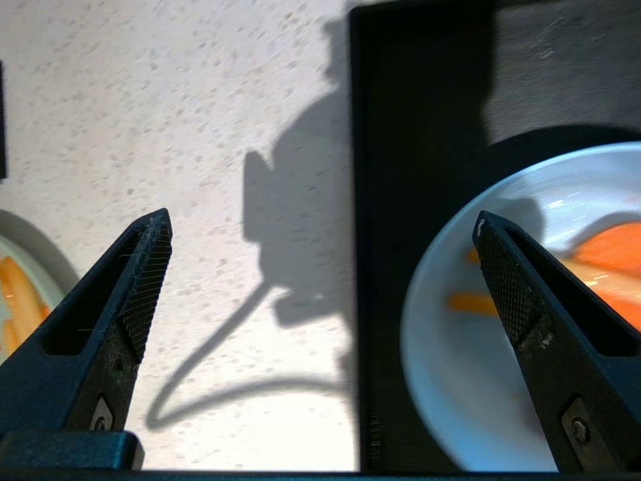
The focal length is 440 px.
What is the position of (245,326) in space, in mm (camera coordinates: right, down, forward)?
(-40, 45, 226)

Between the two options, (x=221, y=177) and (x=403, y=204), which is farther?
(x=221, y=177)

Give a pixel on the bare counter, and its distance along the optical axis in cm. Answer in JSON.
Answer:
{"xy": [193, 100], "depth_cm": 21.7}

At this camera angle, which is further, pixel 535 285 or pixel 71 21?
pixel 71 21

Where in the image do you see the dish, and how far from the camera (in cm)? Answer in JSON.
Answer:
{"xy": [461, 374], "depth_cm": 17.7}

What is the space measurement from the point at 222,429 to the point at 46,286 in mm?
129

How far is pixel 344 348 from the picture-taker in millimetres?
212

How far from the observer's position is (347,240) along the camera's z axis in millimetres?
204

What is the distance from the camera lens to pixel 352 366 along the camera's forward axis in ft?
0.693

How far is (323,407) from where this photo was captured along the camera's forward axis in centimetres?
22.1

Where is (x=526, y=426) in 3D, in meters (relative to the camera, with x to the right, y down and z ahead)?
(0.081, 0.073, 0.176)

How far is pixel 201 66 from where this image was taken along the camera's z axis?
213 millimetres

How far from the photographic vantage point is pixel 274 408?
0.751 ft

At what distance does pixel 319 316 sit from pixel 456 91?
117mm

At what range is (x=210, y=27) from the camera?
209 mm

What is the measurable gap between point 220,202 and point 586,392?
0.178m

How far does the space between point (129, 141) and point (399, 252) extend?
15.5 centimetres

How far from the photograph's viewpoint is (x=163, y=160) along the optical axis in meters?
0.226

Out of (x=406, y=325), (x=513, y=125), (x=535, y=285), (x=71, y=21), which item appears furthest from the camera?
(x=71, y=21)
